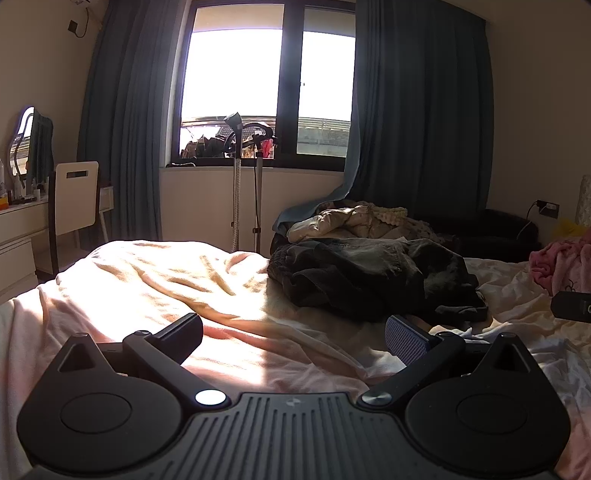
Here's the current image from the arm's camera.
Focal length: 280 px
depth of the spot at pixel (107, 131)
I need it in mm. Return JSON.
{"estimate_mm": 1559}

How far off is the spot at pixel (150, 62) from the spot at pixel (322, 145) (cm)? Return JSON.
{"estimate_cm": 138.5}

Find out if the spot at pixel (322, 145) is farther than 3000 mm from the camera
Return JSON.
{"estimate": false}

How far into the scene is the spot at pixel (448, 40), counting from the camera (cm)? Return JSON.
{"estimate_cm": 151.3}

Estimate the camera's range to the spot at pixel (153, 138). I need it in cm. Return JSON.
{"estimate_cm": 161.8}

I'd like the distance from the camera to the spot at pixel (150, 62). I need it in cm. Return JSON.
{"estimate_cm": 147.6}

